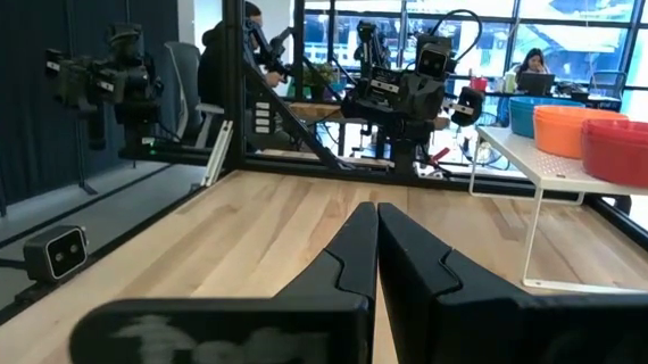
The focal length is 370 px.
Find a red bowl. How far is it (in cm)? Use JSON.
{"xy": [630, 165], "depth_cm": 37.8}
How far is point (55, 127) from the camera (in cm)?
248.2
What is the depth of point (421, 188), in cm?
76.3
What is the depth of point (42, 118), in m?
2.403
